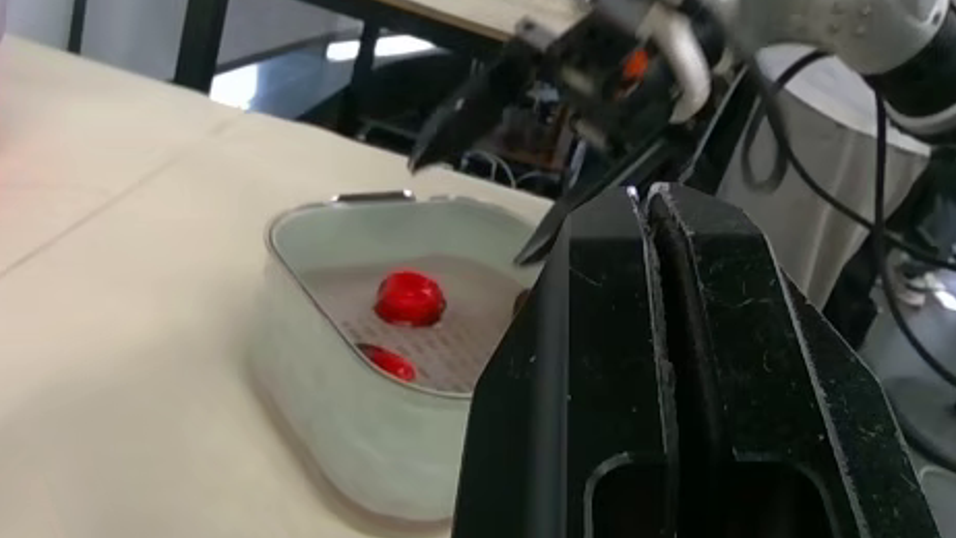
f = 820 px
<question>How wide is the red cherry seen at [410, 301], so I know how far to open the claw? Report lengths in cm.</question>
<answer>3.3</answer>
